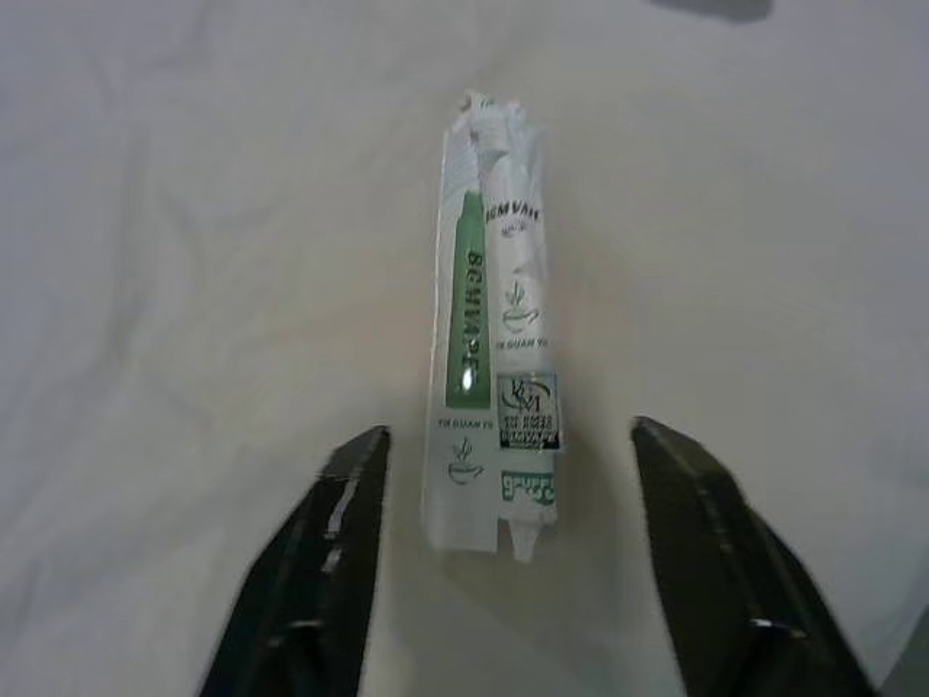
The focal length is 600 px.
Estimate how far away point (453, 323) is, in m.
0.17
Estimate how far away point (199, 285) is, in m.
0.21
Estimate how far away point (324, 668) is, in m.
0.07
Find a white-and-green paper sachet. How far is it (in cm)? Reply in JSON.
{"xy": [492, 318], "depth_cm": 16.9}
